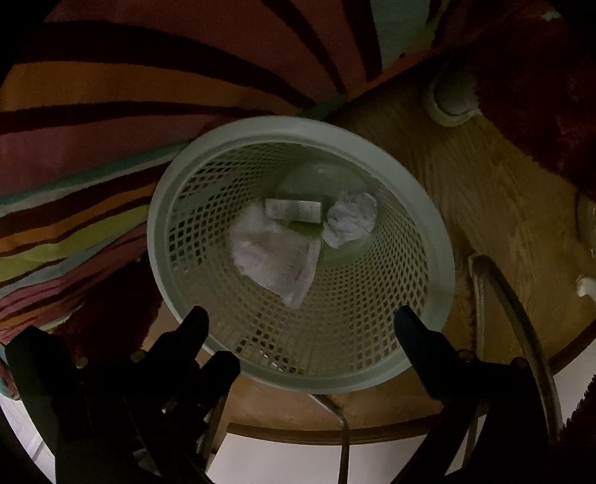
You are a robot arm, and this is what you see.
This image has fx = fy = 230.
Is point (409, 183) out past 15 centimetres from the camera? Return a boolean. false
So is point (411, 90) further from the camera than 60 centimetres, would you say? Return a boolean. false
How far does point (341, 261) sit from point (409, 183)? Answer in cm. 23.2 centimetres
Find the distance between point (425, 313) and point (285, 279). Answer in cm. 18.1 centimetres
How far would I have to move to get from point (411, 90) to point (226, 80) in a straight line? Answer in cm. 29.9 centimetres
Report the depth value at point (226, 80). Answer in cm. 8.2 centimetres
